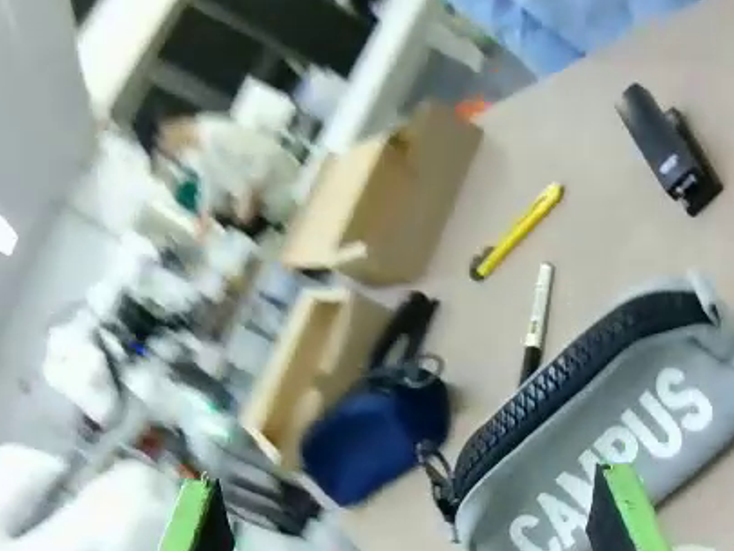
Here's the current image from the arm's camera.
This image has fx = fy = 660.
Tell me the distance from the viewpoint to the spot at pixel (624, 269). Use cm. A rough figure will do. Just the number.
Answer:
47
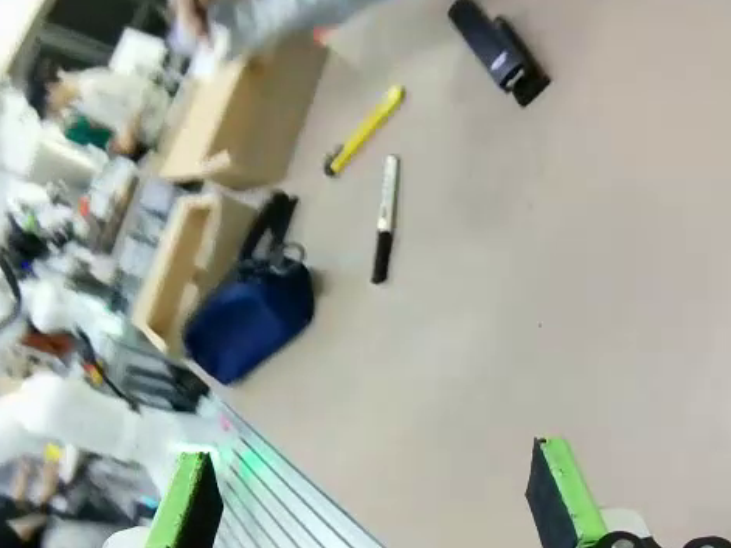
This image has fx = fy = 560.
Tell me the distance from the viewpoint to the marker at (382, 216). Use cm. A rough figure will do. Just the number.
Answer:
53
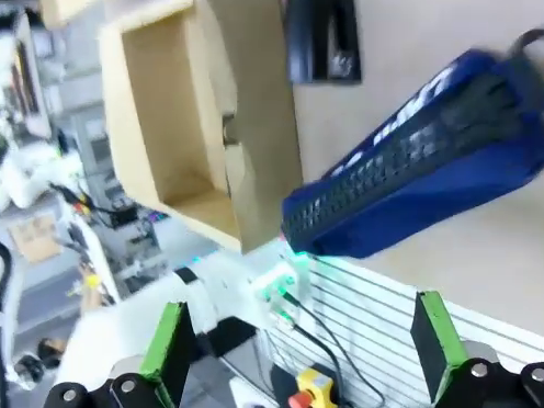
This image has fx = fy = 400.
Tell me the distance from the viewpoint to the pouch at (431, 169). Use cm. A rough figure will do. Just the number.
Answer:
18
